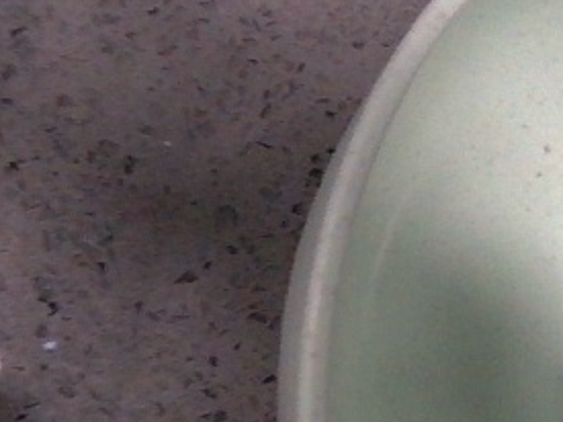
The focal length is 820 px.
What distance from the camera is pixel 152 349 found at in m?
0.122

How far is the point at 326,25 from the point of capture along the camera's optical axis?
0.139 meters

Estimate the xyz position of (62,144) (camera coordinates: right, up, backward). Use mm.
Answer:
(-33, 10, -122)

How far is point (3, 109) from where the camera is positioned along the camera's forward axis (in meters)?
0.120

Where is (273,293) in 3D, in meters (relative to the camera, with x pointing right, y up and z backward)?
(-0.001, -0.013, -0.129)

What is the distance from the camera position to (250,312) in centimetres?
12.7

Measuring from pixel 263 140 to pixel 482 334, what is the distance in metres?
0.047

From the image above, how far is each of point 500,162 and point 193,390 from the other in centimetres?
6.0

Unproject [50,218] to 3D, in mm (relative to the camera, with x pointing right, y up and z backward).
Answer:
(-35, -1, -120)

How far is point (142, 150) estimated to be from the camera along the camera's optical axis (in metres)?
0.126

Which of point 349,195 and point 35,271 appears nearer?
point 349,195

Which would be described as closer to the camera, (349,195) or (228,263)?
(349,195)

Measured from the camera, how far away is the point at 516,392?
5.24 inches

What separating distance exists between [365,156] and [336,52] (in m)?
0.060

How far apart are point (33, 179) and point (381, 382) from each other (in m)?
0.061

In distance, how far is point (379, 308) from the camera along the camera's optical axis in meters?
0.125

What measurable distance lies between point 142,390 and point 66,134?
4.0 cm

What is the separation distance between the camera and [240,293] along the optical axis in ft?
0.418

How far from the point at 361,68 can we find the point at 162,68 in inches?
1.32

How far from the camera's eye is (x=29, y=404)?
0.115 meters
